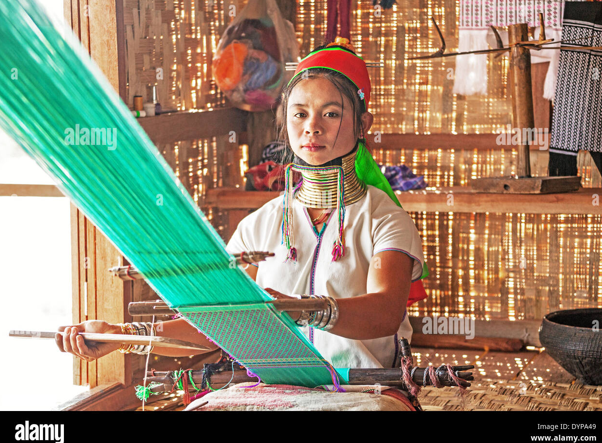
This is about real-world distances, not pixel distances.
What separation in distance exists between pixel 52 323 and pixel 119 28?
60.0 inches

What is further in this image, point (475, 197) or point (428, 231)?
point (428, 231)

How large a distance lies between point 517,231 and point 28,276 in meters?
2.55

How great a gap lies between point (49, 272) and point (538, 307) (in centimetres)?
257

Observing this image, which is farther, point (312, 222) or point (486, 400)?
point (486, 400)

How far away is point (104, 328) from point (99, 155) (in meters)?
0.52

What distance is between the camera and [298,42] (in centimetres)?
441

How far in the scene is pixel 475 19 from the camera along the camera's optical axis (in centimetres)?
378

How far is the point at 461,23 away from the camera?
12.6 feet

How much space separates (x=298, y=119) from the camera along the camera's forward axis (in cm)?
169

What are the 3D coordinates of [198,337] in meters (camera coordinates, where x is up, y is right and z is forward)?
(-0.26, -0.23, 1.66)

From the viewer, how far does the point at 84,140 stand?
1.08 m

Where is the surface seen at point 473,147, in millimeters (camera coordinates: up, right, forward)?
(415, 970, 4171)

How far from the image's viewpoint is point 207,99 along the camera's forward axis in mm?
3655

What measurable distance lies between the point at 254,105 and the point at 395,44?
1.03 metres

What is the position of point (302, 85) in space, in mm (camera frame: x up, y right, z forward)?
(310, 4, 1691)

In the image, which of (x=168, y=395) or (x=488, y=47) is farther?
(x=488, y=47)

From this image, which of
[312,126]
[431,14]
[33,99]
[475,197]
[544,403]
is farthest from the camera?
[431,14]

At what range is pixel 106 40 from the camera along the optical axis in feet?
9.15

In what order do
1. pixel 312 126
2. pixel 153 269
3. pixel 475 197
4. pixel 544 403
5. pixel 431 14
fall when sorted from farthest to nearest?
pixel 431 14, pixel 475 197, pixel 544 403, pixel 312 126, pixel 153 269

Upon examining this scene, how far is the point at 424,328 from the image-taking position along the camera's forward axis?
408 cm

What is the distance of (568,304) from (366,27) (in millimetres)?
1932

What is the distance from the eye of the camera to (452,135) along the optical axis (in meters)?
4.19
